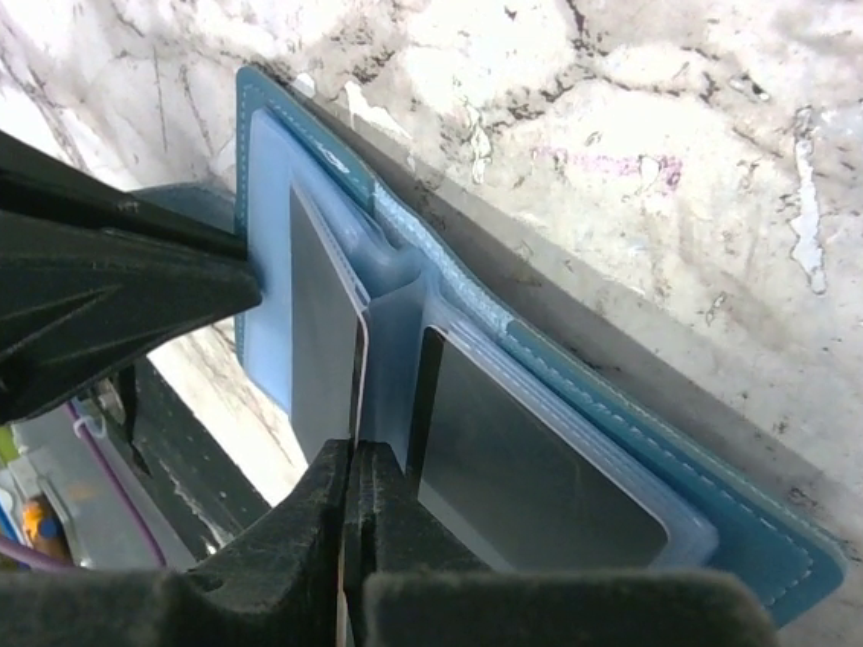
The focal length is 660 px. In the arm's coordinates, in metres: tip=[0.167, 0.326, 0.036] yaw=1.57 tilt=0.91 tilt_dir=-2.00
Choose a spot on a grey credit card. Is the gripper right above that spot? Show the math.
Grey credit card: at (331, 336)
Spot straight below the gripper: (433, 412)
Offset right in the picture ~ -0.017 m
Offset up in the picture ~ 0.021 m
Picture right, in the arm's axes = (cos(yaw), sin(yaw)) = (cos(1.57), sin(1.57)) = (0.001, 1.000)
Picture up, in the arm's axes = (-sin(yaw), cos(yaw)) = (-1.000, 0.001)
Move = offset right * picture right + offset up * picture up = -0.017 * (0.001, 1.000) + 0.021 * (-1.000, 0.001) = (-0.021, -0.017) m
Goal = tip + move = (0.167, 0.326) + (-0.021, -0.017) = (0.146, 0.309) m
Length of the move = sqrt((-0.021)**2 + (-0.017)**2) = 0.027 m
Lined up (within 0.02 m)? 0.027 >= 0.02, so no
